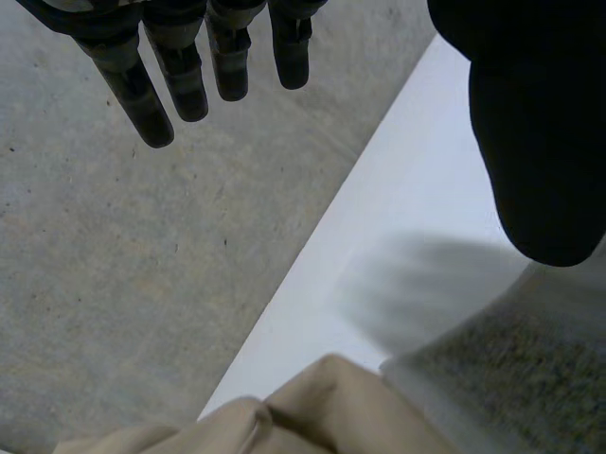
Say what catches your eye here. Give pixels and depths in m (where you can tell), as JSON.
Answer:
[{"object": "grey towel", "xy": [511, 370]}, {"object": "beige cloth", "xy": [322, 408], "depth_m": 0.163}]

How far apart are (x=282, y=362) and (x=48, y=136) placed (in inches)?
15.40

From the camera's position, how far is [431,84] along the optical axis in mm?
468

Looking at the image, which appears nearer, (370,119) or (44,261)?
(44,261)

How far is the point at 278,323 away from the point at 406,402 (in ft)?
1.12

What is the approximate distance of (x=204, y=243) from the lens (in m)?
0.51

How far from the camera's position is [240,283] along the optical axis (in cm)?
53.0

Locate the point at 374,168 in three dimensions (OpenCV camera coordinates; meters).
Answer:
(0.091, -0.079, 0.478)

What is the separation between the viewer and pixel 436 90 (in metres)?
0.44

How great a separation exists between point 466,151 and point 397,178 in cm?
9.8

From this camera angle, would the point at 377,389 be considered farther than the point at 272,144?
No

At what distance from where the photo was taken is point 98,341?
0.49m

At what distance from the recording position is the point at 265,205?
1.738ft

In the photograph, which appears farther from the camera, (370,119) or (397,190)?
(370,119)

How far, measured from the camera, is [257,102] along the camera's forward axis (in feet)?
1.69

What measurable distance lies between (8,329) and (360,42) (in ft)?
2.00

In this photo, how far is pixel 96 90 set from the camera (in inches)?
18.14

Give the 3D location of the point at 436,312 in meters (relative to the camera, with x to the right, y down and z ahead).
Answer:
(0.087, 0.055, 0.246)
